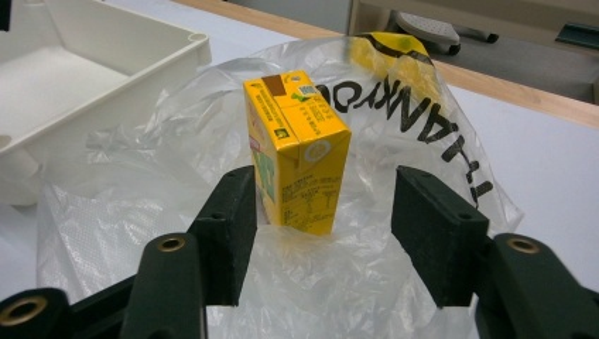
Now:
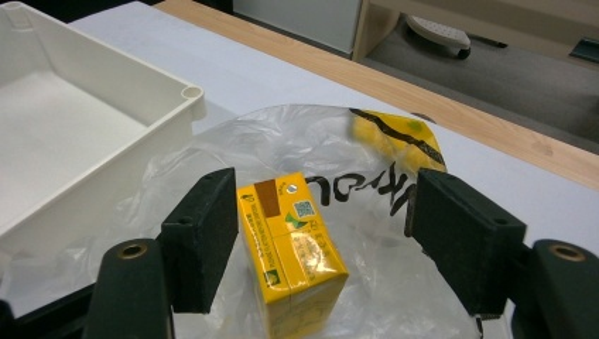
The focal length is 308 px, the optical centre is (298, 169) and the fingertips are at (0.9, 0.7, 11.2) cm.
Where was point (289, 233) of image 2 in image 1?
[295, 105]
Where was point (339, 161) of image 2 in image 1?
[337, 74]
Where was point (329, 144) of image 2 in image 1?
[328, 64]
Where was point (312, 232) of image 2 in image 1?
[316, 103]
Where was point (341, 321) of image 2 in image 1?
[348, 228]
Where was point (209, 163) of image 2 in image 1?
[218, 80]
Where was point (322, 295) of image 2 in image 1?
[328, 168]
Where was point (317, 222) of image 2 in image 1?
[319, 98]
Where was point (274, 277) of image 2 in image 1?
[284, 133]
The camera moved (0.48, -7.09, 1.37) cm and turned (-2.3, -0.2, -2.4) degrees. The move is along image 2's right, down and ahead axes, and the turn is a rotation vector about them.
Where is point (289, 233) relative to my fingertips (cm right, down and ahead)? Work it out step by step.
Same point in image 1: (295, 105)
Lens distortion: small
Without the rotation = (295, 105) rotated by (2.3, 0.2, 2.4) degrees = (299, 92)
Disparity in y = 92 - 233 = -141 px
Pixels from centre = 92 - 169 = -77 px
Depth = (focal length * move down - pixels from centre * move ahead) / disparity = (308 * (-7.09) - (-77) * 1.37) / (-141) = (-2183.72 - (-105.49)) / (-141) = -2078.23 / (-141) = 14.7 cm
Right of the camera = (x - centre x) * depth / focal length = (289 - 298) * 14.7 / 308 = -0.4 cm
Down from the camera = (y - centre y) * depth / focal length = (233 - 169) * 14.7 / 308 = 3.1 cm
From the fingertips = (right, down, depth) - fingertips = (-0.4, 3.1, 14.7) - (0.9, 0.7, 11.2) = (-1.3, 2.4, 3.5) cm
If I closed now, would that point be between the fingertips? no
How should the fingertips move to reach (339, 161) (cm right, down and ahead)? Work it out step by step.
Same point in image 1: (337, 74)
Lens distortion: small
Without the rotation = (337, 74) rotated by (2.3, 0.2, 2.4) degrees = (343, 62)
Disparity in y = 62 - 161 = -99 px
Pixels from centre = 62 - 169 = -107 px
Depth = (focal length * move down - pixels from centre * move ahead) / disparity = (308 * (-7.09) - (-107) * 1.37) / (-99) = (-2183.72 - (-146.59)) / (-99) = -2037.13 / (-99) = 20.6 cm
Right of the camera = (x - centre x) * depth / focal length = (339 - 298) * 20.6 / 308 = 2.7 cm
Down from the camera = (y - centre y) * depth / focal length = (161 - 169) * 20.6 / 308 = -0.5 cm
From the fingertips = (right, down, depth) - fingertips = (2.7, -0.5, 20.6) - (0.9, 0.7, 11.2) = (1.8, -1.2, 9.4) cm
If I closed now, would that point be between the fingertips? no
